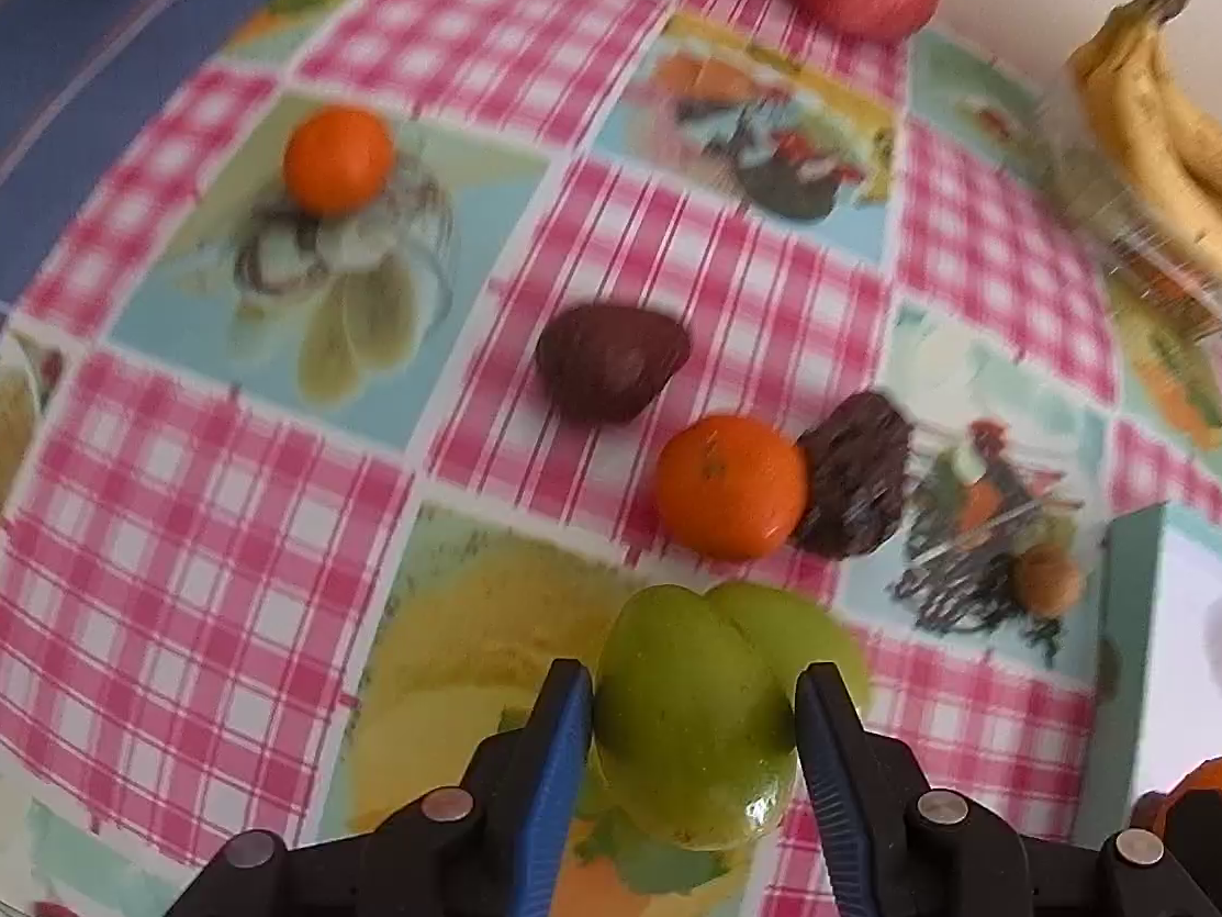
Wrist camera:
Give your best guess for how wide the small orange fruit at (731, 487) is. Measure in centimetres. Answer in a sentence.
To grasp the small orange fruit at (731, 487), the gripper must open about 3.9 cm.

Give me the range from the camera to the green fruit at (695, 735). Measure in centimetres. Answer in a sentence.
The depth of the green fruit at (695, 735) is 11.4 cm.

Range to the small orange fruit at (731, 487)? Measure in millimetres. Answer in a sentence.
Relative to the camera, the small orange fruit at (731, 487) sits at a depth of 162 mm.

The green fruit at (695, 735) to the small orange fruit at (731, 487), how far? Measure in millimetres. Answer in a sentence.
The actual distance between the green fruit at (695, 735) and the small orange fruit at (731, 487) is close to 66 mm.

